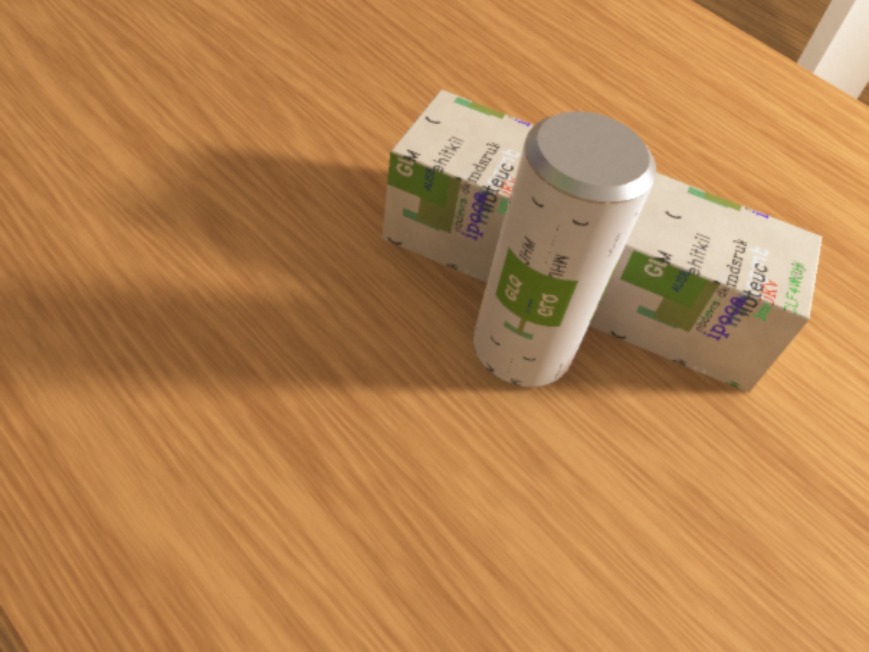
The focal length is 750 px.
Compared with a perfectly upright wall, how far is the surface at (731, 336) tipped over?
around 0°
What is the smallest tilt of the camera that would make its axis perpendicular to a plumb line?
around 51°
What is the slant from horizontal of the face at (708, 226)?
around 0°
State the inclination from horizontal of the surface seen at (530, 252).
around 90°
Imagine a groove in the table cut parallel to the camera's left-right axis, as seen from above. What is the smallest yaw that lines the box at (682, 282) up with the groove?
around 24°
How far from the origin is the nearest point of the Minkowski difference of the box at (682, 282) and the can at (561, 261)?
around 0.7 centimeters
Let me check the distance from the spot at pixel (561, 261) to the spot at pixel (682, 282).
around 9.1 centimeters
